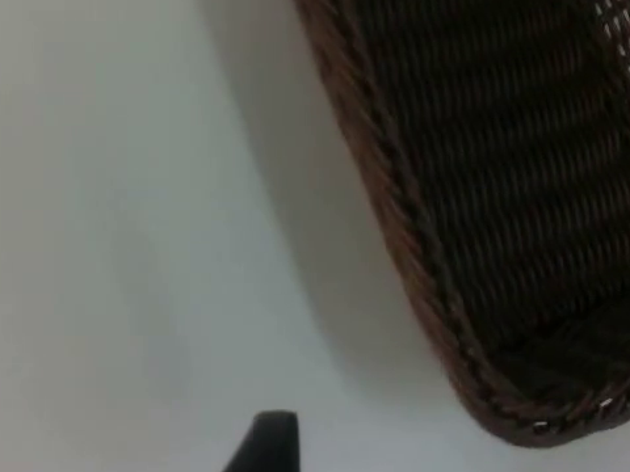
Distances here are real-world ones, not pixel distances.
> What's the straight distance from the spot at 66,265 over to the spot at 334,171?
4.8 inches.
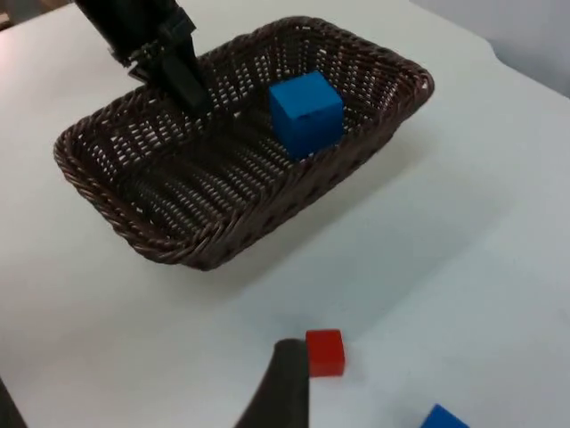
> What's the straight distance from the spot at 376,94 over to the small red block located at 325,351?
11.0 inches.
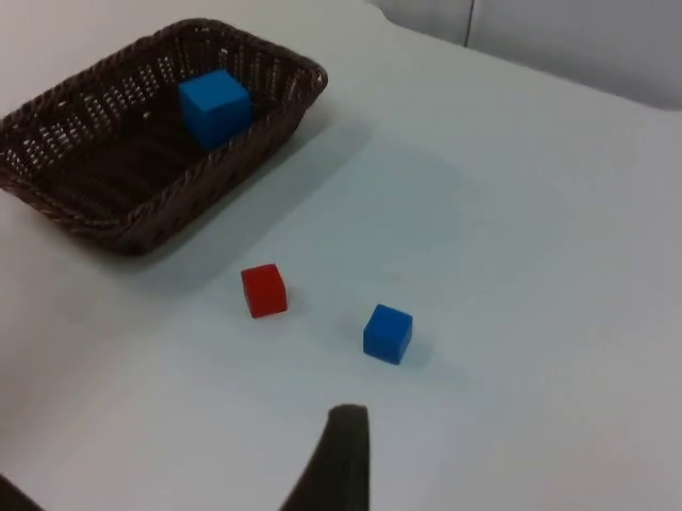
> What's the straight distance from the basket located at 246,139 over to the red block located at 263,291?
5.9 inches.
